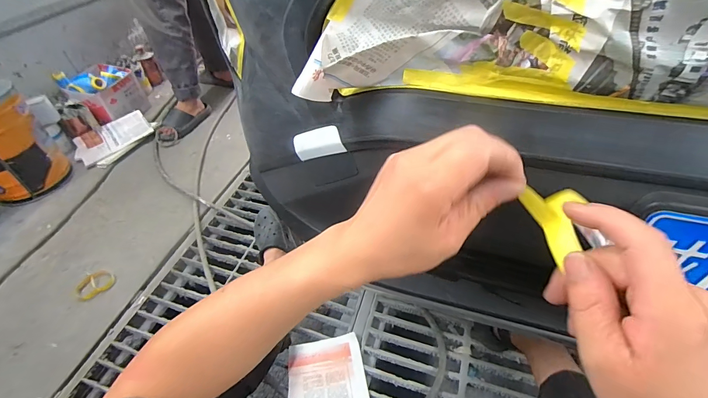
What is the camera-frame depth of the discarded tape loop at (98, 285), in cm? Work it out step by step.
Edges: (76, 294), (114, 274)
True span parallel to the image plane ≈ 11.4 cm
Span in pixels = √((114 − 76)² + (294 − 274)²) = 43 px
Focal length ≈ 340 px
Distance = focal length × true span ÷ span in pixels = 340 × 11.4 ÷ 43 = 90.1 cm
